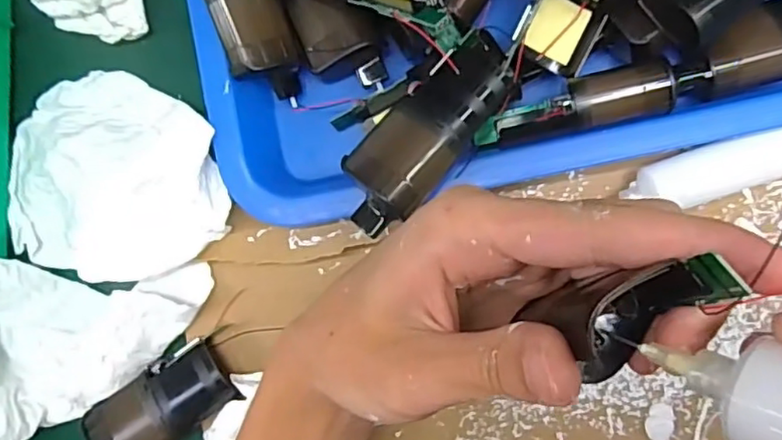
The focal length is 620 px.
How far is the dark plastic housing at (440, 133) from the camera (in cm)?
26.6
